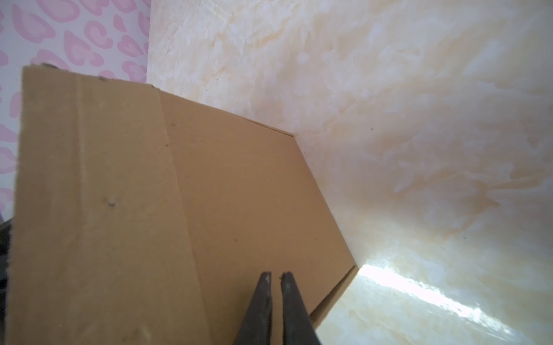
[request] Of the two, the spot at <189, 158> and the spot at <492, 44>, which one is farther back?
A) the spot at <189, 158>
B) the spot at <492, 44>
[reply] B
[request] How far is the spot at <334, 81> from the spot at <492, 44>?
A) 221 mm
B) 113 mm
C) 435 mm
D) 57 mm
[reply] B
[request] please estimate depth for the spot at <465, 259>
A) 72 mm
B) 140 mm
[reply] B
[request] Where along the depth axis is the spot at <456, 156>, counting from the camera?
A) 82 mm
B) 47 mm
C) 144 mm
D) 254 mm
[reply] C
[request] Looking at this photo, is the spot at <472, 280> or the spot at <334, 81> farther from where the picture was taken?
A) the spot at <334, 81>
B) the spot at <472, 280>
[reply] A
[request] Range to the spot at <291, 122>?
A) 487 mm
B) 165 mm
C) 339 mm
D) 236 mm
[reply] D
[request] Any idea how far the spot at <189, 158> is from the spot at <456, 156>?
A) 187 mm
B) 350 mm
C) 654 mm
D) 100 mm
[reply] A
